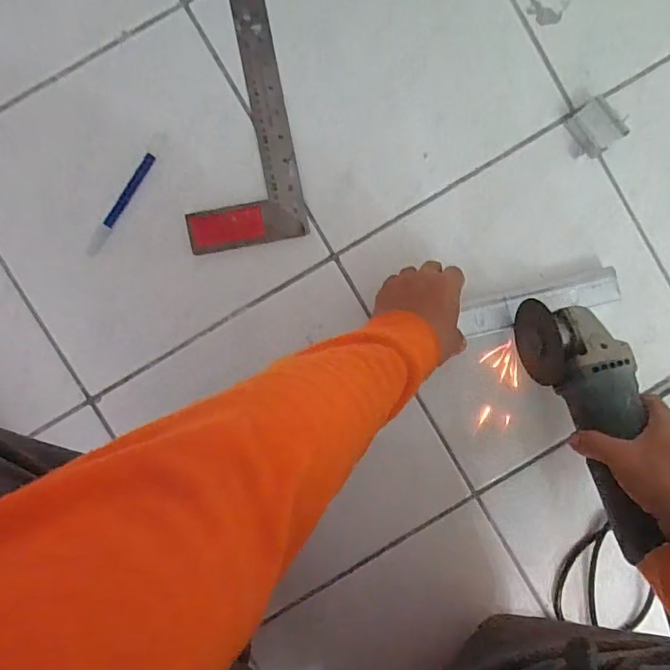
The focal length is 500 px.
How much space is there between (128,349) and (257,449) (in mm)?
390

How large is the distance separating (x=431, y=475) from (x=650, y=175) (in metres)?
0.40

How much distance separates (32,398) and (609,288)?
24.18 inches

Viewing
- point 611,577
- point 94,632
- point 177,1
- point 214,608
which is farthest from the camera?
point 177,1

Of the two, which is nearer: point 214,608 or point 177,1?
point 214,608

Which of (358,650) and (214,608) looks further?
(358,650)

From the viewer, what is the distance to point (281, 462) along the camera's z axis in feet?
0.71

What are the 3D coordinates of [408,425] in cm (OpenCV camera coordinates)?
(8.1, 10.0, 53.6)

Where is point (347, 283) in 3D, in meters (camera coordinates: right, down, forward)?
(0.015, -0.053, 0.550)

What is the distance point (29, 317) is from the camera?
0.55 meters

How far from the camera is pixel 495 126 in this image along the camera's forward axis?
55.4 centimetres

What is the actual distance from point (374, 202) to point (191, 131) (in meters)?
0.20

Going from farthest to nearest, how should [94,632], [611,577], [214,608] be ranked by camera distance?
[611,577] → [214,608] → [94,632]

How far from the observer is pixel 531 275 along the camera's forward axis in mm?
541

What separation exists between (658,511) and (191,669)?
0.39 metres

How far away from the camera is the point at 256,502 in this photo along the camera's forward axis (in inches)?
7.80

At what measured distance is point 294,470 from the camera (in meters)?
0.22

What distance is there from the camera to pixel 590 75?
552 millimetres

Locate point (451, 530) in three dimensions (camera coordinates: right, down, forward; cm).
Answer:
(13.0, 21.8, 53.3)

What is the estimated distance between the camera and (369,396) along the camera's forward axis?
31.1cm

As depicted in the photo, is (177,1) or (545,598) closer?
(545,598)

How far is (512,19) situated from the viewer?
0.55 metres

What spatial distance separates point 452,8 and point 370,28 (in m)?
0.09
